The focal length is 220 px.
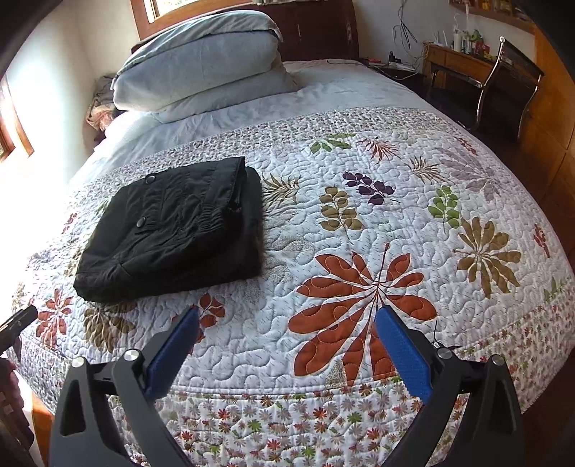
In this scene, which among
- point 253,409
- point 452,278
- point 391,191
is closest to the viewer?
point 253,409

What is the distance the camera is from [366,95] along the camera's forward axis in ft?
2.110

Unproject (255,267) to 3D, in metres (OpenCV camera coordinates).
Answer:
(-0.038, 0.027, 0.260)

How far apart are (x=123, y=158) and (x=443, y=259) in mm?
1041

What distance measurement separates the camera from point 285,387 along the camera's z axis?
19.3 cm

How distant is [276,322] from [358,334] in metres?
0.092

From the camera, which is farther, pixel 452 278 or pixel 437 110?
pixel 437 110

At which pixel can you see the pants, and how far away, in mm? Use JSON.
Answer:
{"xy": [172, 230], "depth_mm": 273}

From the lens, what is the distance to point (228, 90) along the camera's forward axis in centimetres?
70.6

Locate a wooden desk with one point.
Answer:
(456, 61)

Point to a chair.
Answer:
(510,82)

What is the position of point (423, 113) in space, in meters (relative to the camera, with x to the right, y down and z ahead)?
(0.447, -0.431, 0.528)

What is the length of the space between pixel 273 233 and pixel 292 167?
0.169m

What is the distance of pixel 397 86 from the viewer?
2.479 feet

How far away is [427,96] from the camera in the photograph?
3.149 feet

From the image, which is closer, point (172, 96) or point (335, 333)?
point (335, 333)

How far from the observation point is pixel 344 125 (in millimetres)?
499

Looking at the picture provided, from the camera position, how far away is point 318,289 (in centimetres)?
25.4

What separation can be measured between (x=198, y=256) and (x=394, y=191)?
0.311 meters

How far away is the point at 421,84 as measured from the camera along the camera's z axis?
3.900 feet
